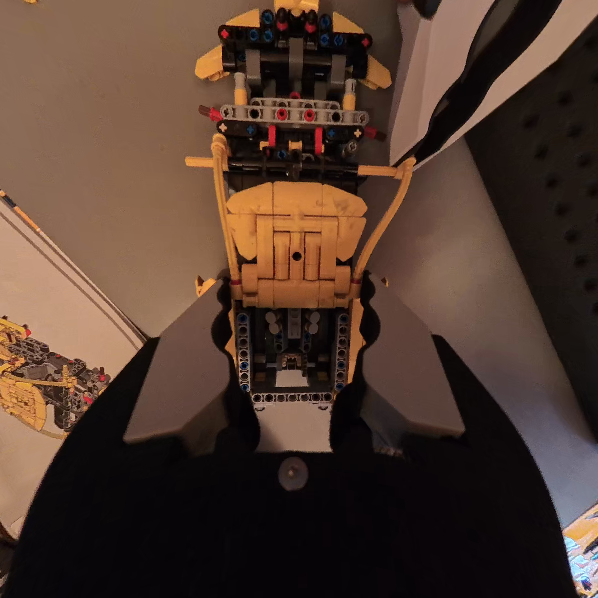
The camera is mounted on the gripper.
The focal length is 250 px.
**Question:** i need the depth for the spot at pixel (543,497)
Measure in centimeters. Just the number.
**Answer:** 5.0

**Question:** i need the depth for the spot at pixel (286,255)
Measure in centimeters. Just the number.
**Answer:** 12.6

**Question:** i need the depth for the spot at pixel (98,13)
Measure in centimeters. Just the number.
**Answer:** 15.2

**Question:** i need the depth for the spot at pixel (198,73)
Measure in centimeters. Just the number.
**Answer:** 15.6

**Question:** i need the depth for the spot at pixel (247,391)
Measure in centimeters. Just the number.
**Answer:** 16.7

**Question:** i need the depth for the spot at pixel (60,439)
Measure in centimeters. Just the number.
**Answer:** 20.2

